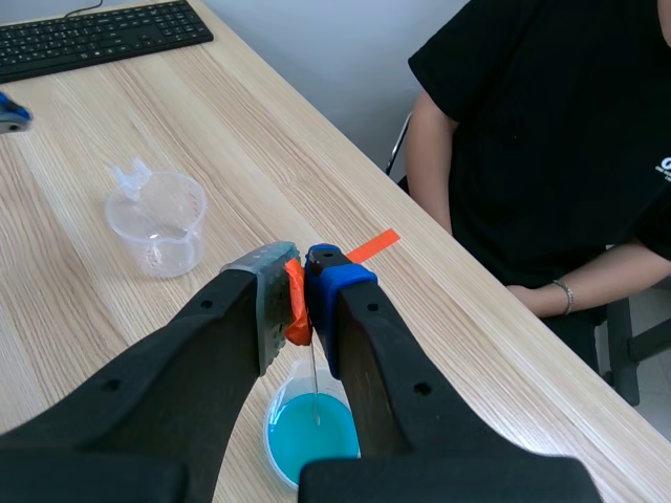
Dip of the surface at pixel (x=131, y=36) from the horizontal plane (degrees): 5
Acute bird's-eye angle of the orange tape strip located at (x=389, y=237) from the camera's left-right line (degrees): 38
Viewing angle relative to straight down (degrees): 35
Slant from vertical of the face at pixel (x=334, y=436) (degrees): 75
